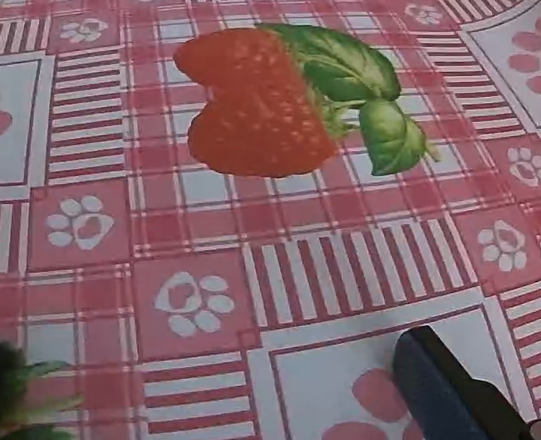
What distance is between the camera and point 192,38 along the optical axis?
0.179 m

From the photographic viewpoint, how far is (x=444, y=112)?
17.2 centimetres

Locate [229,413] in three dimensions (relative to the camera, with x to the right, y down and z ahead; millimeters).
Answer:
(-8, 45, 107)

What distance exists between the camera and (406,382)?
10.9 centimetres

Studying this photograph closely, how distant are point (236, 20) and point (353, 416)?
156mm

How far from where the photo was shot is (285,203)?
0.141 meters

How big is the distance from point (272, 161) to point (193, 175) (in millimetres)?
25

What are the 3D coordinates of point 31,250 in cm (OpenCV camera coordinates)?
(-6.5, 0.9, 12.1)

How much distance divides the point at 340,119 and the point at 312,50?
0.126 ft

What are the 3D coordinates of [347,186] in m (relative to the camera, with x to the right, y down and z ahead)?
(0.024, -0.010, 0.148)

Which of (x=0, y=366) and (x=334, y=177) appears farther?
(x=334, y=177)

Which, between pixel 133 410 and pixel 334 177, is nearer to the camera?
pixel 133 410

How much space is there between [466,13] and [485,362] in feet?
0.561

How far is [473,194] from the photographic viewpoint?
15.2cm

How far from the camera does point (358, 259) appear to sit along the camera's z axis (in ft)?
0.441

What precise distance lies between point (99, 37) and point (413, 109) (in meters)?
0.126

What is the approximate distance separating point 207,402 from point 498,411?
0.213ft

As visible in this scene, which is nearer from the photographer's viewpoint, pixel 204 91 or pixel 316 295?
pixel 316 295

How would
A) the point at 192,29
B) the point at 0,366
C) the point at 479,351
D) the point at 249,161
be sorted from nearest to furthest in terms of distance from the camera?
the point at 0,366
the point at 479,351
the point at 249,161
the point at 192,29

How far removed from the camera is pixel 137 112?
0.154m

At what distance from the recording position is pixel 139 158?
0.471ft

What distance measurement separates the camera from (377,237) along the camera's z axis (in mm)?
139

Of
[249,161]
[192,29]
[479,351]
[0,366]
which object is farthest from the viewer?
[192,29]
